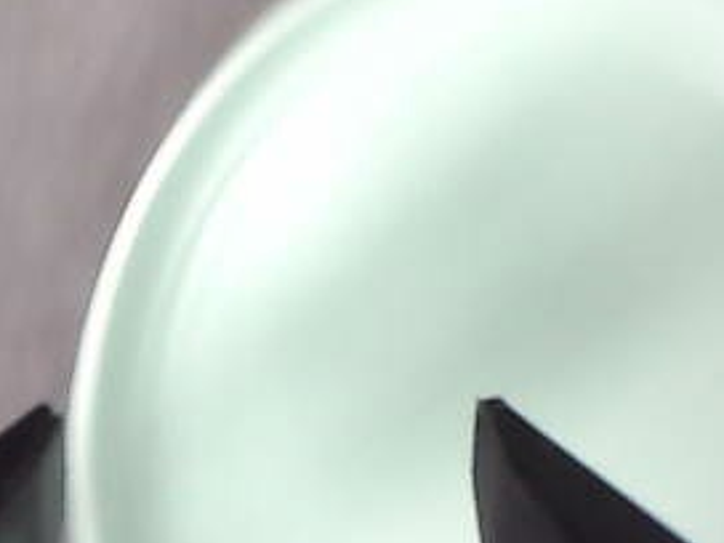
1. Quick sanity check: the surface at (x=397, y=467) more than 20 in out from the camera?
No.
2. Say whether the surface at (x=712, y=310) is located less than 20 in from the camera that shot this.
Yes.
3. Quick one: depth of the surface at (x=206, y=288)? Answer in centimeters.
23.0
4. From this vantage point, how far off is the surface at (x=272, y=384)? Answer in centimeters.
23.9
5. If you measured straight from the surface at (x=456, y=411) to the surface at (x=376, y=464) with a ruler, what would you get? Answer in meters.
0.020
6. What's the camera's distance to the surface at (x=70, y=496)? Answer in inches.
9.1
